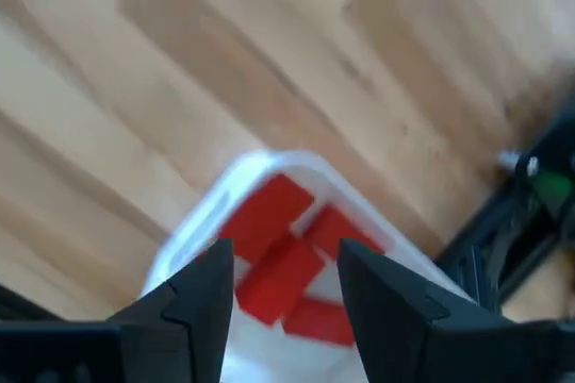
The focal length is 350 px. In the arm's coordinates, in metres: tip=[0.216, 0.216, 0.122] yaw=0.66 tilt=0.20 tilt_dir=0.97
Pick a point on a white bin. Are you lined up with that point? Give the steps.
White bin: at (273, 356)
Spot straight below the gripper: (254, 195)
Offset right in the image ~ 0.027 m
Offset up in the image ~ -0.158 m
Image right, in the arm's axes = (cos(yaw), sin(yaw)) = (cos(0.66), sin(0.66)) = (0.790, 0.613)
Image up, in the arm's axes = (-sin(yaw), cos(yaw)) = (-0.613, 0.790)
Move = offset right * image right + offset up * image up = 0.027 * (0.790, 0.613) + (-0.158) * (-0.613, 0.790) = (0.118, -0.108) m
Target = tip + move = (0.216, 0.216) + (0.118, -0.108) = (0.334, 0.108) m
Length of the move = sqrt(0.118**2 + (-0.108)**2) = 0.160 m
Lined up (within 0.02 m)? 0.160 >= 0.02, so no
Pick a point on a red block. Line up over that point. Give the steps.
Red block: at (269, 290)
Spot straight below the gripper: (254, 195)
Offset right in the image ~ 0.018 m
Offset up in the image ~ -0.080 m
Image right, in the arm's axes = (cos(yaw), sin(yaw)) = (cos(0.66), sin(0.66)) = (0.790, 0.613)
Image up, in the arm's axes = (-sin(yaw), cos(yaw)) = (-0.613, 0.790)
Move = offset right * image right + offset up * image up = 0.018 * (0.790, 0.613) + (-0.080) * (-0.613, 0.790) = (0.063, -0.052) m
Target = tip + move = (0.216, 0.216) + (0.063, -0.052) = (0.279, 0.164) m
Length of the move = sqrt(0.063**2 + (-0.052)**2) = 0.082 m
Lined up already (within 0.02 m)? 0.082 >= 0.02, so no
